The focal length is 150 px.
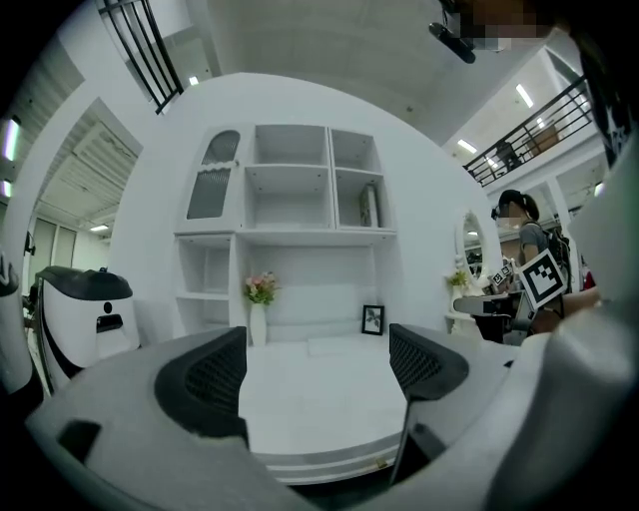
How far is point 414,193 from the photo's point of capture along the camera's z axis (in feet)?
3.28

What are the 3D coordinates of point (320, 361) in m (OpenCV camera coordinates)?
(0.005, 0.404, 0.499)

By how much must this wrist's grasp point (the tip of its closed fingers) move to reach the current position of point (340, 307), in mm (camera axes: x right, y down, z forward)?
(107, 235, 679)

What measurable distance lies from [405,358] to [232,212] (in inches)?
26.06

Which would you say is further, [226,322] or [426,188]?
[426,188]

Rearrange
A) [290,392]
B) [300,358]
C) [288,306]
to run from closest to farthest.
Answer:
1. [290,392]
2. [300,358]
3. [288,306]

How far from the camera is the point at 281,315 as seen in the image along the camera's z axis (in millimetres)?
738

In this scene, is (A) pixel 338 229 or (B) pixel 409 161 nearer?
(A) pixel 338 229

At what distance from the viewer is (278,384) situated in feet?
1.18

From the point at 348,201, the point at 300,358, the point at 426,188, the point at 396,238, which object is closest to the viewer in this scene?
the point at 300,358

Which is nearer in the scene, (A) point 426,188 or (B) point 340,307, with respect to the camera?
(B) point 340,307

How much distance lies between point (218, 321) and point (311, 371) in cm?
55.9

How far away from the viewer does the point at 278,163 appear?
0.88 meters

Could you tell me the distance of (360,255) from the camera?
0.85 meters

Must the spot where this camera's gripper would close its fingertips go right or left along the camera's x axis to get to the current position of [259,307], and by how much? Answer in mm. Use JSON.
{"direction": "left", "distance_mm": 288}

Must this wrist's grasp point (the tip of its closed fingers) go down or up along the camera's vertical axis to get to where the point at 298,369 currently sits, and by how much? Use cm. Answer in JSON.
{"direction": "down", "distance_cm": 34.5}

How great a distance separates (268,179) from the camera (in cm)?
70.1

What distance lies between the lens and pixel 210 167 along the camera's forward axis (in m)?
0.56

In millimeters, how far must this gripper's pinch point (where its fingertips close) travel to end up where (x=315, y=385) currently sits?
417

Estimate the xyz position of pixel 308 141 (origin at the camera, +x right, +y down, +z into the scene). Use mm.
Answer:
(-71, -694, 787)

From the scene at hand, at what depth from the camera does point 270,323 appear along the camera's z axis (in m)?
0.72

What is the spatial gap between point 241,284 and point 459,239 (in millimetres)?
1554

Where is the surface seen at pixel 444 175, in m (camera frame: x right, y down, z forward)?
(1.231, -0.790, 1.127)

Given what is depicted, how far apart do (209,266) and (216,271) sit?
5.2cm

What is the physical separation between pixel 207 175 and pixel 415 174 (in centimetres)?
144.2

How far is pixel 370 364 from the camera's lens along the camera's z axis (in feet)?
1.49

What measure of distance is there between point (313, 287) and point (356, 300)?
0.844ft
